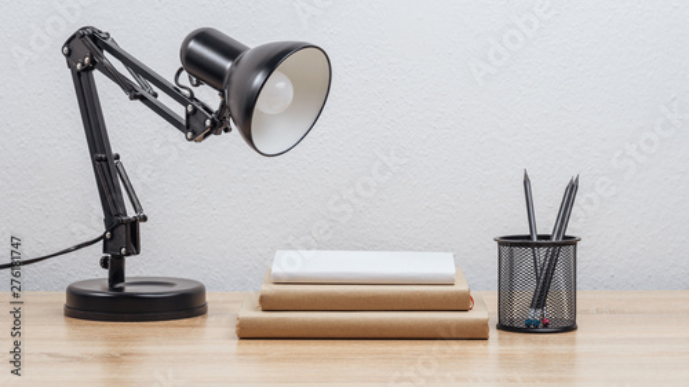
the white book at (363,267) camera range (metres)	1.35
the brown book at (360,322) camera distance (metres)	1.29
farther object (the stack of book at (363,298) | the spot at (15,167))	spot at (15,167)
